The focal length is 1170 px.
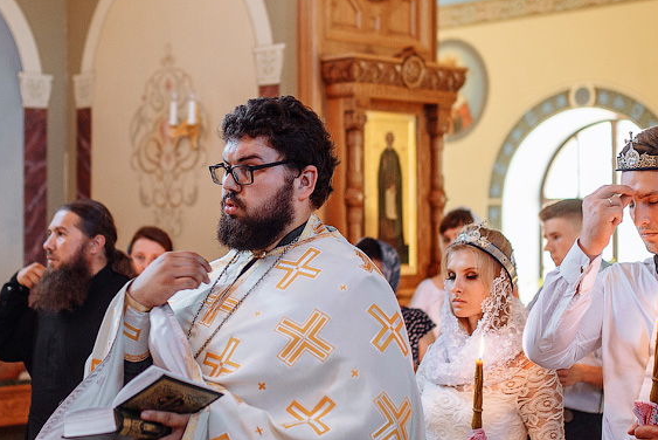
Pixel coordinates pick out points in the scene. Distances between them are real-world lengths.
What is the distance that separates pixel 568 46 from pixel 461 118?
60.7 inches

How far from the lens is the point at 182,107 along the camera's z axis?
6700mm

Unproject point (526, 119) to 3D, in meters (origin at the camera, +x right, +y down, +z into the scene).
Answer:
(2.12, -1.08, 12.76)

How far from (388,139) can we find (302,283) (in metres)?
3.46

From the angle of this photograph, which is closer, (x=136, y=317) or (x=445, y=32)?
(x=136, y=317)

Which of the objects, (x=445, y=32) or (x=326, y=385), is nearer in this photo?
(x=326, y=385)

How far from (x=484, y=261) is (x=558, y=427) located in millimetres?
559

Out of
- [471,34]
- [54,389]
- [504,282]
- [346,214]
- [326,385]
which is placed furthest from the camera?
[471,34]

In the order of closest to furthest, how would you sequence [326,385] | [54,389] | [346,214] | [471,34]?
[326,385], [54,389], [346,214], [471,34]

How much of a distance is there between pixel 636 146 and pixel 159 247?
11.0ft

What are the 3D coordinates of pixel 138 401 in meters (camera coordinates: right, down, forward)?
(-0.38, 0.37, 2.35)

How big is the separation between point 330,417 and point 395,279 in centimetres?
265

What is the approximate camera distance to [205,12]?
6.58m

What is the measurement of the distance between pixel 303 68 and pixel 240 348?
344 centimetres

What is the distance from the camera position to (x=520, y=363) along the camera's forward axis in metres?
3.61

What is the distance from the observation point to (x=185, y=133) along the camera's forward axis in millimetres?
6636

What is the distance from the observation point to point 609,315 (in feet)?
10.2

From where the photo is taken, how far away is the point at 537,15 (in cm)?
1258

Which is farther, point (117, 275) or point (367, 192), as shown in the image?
point (367, 192)

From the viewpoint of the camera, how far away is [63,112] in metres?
7.48

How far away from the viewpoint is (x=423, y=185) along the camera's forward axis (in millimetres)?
6333

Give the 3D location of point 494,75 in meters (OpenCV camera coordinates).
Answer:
(1.83, -1.60, 13.10)

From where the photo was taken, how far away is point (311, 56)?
592cm
